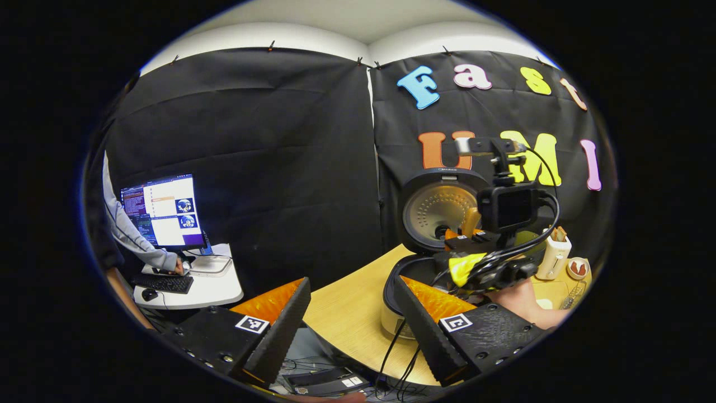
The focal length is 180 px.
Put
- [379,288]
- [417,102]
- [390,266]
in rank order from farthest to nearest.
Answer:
[417,102] > [390,266] > [379,288]

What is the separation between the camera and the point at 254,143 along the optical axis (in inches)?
26.91

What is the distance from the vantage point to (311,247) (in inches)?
36.71

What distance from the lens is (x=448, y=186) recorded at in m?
0.319

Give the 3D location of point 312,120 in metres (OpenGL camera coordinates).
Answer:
(-0.221, 0.493, -0.830)

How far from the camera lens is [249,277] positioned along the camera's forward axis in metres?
0.763

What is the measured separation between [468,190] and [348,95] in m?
0.995

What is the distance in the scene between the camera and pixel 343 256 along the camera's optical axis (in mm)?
1043

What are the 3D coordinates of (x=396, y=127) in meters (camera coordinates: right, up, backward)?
(0.252, 0.517, -0.965)

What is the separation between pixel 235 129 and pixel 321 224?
2.328 ft

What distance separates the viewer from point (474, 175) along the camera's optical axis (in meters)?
0.276

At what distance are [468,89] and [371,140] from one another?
0.714m

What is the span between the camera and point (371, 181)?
3.498 feet

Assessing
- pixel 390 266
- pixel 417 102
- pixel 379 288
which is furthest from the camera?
pixel 417 102

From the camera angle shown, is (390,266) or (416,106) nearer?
(390,266)

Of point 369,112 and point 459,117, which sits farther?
point 369,112

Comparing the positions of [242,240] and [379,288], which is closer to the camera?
[379,288]

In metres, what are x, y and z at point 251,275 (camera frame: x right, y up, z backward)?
(-0.556, -0.442, -0.773)

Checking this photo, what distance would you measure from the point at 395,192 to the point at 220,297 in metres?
1.012

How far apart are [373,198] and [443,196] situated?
29.54 inches

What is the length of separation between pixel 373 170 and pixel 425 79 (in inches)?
30.43

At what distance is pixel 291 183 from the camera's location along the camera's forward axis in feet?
2.727

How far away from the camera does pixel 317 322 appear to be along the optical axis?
1.168 feet
